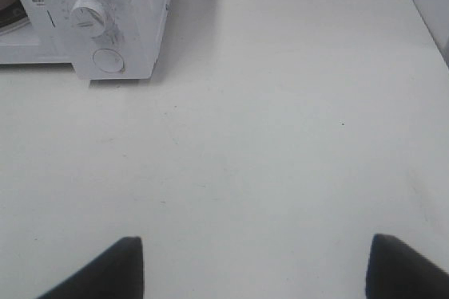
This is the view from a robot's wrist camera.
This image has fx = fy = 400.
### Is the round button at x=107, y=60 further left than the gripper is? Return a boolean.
true

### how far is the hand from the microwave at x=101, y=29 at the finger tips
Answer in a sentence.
The Euclidean distance from the gripper fingertips to the microwave at x=101, y=29 is 39.9 centimeters.

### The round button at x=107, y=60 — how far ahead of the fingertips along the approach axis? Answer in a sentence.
Looking down the gripper's axis, the fingertips are behind the round button at x=107, y=60 by 40.3 centimeters.

